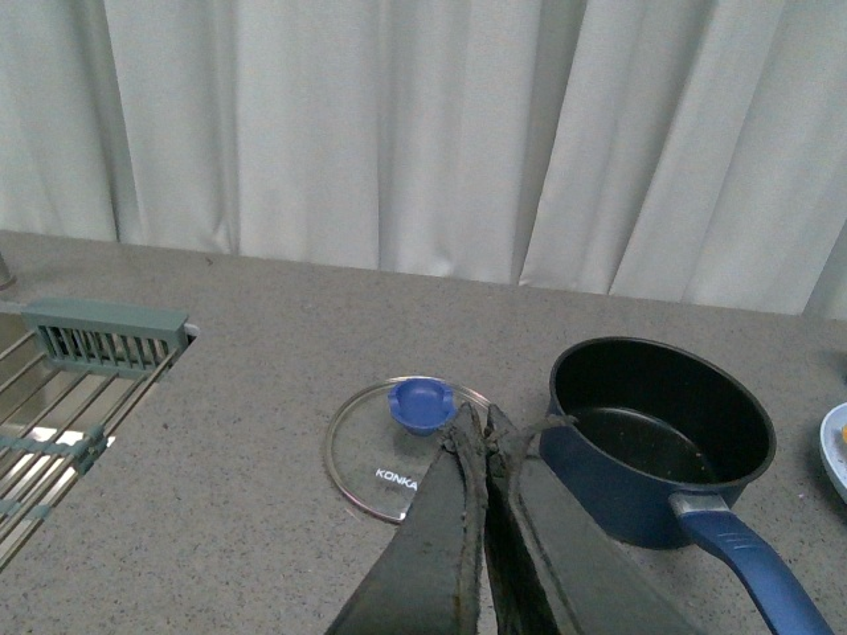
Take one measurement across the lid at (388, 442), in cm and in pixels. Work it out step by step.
True size ≈ 12.2 cm
Edge pixels: (345, 495), (440, 380)
Size in pixels = √((440 − 345)² + (495 − 380)²) = 149 px
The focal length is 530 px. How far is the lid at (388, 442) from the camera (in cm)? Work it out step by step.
Depth = focal length × true size / size in pixels = 530 × 12.2 / 149 = 43.4 cm
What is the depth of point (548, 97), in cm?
60.7
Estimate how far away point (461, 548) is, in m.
0.065
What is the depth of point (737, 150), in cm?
61.2
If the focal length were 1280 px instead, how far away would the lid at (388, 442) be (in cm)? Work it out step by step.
Depth = focal length × true size / size in pixels = 1280 × 12.2 / 149 = 104.8 cm
